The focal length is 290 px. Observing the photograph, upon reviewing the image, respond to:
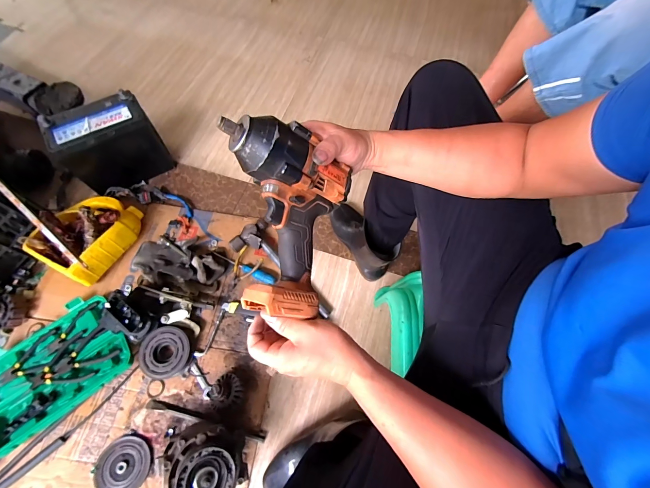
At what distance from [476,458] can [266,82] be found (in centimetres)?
123.7

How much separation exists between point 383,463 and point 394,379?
0.081 meters

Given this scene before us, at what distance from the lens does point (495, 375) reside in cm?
32.7

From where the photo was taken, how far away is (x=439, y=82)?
1.592ft

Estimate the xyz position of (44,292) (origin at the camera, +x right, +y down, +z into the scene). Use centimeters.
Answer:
(-72.8, 12.7, 76.1)

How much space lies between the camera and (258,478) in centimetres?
62.0

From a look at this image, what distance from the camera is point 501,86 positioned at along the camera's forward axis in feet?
2.776

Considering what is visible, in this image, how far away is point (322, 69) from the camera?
3.885 feet

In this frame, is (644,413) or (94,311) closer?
(644,413)

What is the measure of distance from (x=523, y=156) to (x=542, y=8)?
2.359 feet

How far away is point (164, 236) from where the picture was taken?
83.3 cm

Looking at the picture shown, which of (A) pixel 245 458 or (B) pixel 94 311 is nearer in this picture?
(A) pixel 245 458

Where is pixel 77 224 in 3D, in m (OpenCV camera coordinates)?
(-0.632, -0.049, 0.750)

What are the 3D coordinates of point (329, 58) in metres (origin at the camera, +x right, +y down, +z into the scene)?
(0.020, -0.769, 1.213)

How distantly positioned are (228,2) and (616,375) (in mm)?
1754

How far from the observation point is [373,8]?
4.855ft

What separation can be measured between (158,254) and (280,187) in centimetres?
62.9

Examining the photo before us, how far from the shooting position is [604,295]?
23.4 centimetres

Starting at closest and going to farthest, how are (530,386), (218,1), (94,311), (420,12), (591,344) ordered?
(591,344) < (530,386) < (94,311) < (218,1) < (420,12)

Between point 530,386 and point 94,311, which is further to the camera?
point 94,311

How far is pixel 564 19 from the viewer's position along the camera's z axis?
723mm

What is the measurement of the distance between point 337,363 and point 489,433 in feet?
0.568

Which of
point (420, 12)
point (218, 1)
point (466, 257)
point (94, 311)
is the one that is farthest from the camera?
point (420, 12)
